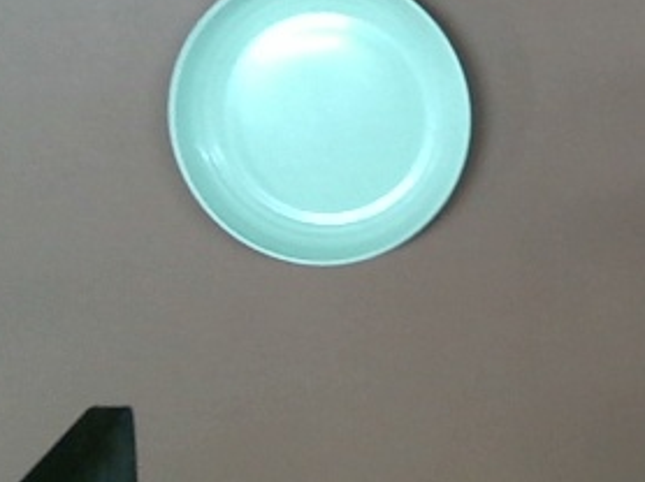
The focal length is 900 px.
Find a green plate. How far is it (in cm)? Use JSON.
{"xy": [319, 117], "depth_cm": 61.4}
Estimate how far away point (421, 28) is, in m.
0.591
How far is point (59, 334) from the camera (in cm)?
64.6
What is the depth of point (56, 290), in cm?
64.2
